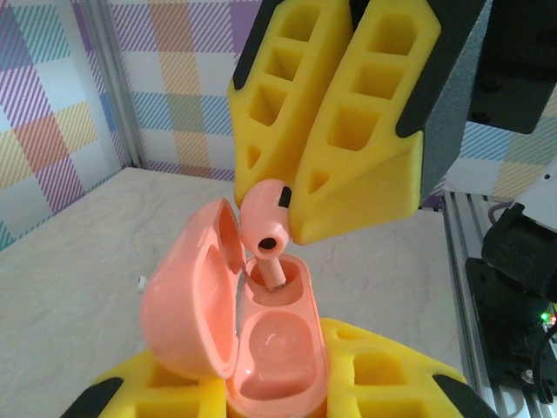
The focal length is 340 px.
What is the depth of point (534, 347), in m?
0.383
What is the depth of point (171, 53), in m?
0.720
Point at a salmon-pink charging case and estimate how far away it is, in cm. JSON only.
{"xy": [271, 349], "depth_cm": 7.6}
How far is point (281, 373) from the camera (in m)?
0.069
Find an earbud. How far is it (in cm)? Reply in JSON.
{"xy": [265, 212], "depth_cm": 8.2}
